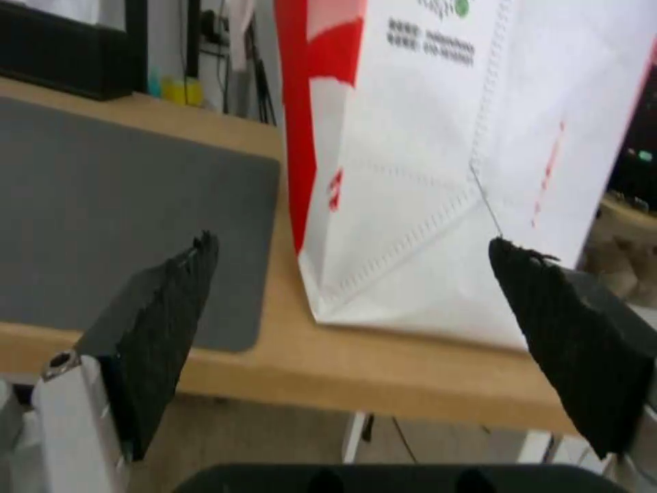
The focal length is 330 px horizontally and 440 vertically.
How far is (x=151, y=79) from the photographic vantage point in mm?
954

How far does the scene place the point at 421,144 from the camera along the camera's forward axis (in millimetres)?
222

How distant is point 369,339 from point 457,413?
0.072 metres

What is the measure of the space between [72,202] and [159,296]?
0.306 meters

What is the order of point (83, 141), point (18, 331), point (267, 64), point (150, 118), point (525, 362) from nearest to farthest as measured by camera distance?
point (18, 331) < point (525, 362) < point (83, 141) < point (150, 118) < point (267, 64)

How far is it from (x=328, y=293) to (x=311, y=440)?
0.996m

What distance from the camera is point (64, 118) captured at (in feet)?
1.595

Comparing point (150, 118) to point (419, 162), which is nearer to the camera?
point (419, 162)

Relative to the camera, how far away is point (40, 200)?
12.05 inches

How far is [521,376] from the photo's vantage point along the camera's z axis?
0.844 ft

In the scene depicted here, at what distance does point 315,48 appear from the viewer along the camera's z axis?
23.1 centimetres

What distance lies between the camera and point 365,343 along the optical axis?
0.247m

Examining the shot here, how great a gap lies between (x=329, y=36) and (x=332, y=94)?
0.028 meters

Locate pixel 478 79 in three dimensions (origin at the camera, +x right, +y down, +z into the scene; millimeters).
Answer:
(97, -81, 212)

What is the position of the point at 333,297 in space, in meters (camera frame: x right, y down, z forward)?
(0.005, 0.028, 0.248)

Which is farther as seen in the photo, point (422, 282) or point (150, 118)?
point (150, 118)

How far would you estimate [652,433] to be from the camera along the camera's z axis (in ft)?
0.228

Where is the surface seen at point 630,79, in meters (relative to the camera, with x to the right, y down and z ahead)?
(0.204, -0.084, 0.220)

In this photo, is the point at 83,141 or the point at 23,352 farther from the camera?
the point at 83,141

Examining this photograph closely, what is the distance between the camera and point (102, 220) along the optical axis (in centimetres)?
30.4

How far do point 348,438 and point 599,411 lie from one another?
1.085 m

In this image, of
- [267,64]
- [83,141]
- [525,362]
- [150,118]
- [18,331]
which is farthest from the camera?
[267,64]

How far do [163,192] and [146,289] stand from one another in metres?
0.322
